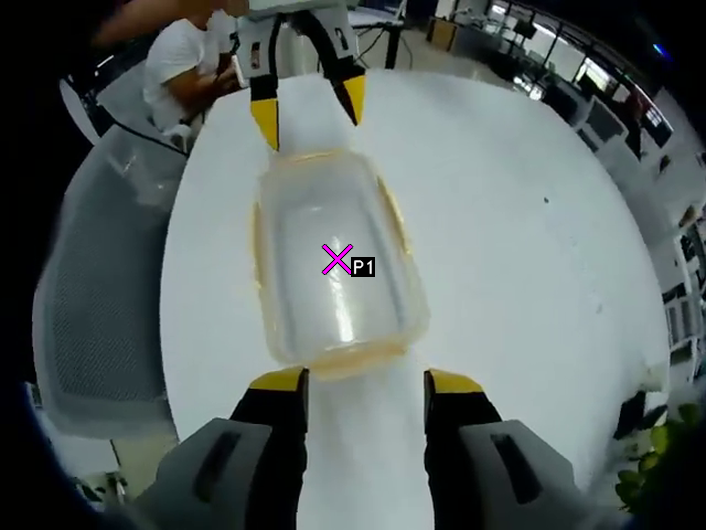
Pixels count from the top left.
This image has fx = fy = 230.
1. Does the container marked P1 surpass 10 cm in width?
Yes
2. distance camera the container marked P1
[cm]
Around 23.1 cm
